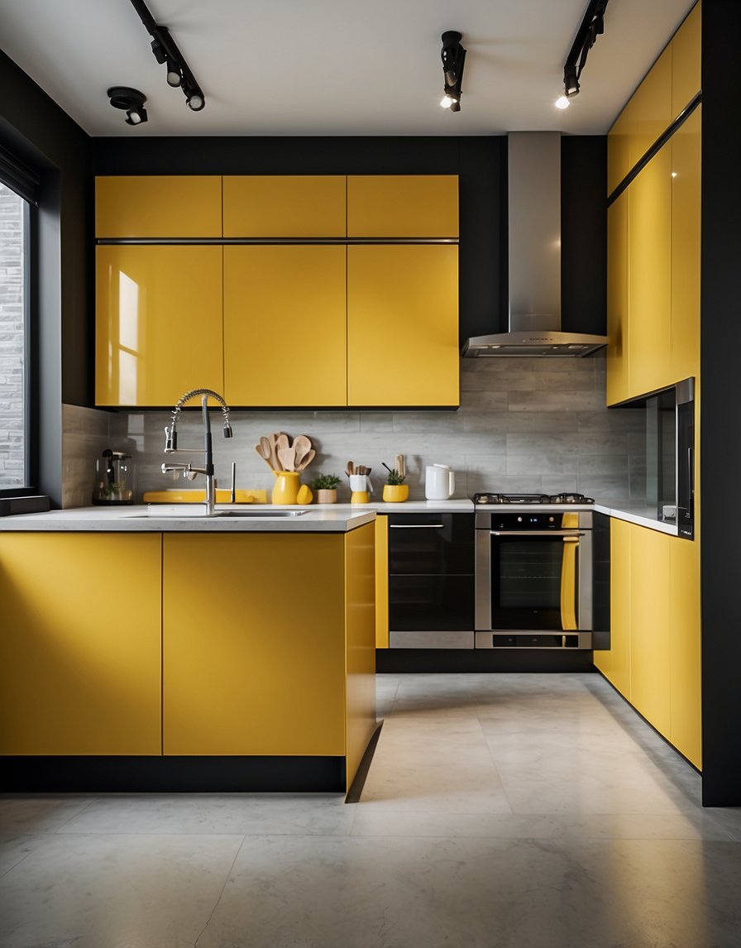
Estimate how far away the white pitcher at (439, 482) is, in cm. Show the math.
Edges: (439, 464), (439, 501)
Real span: about 20.3 cm
Apparent span = 501 - 464 = 37 px
Focal length: about 780 px
Distance = focal length * real span / apparent span = 780 * 20.3 / 37 = 427.9 cm
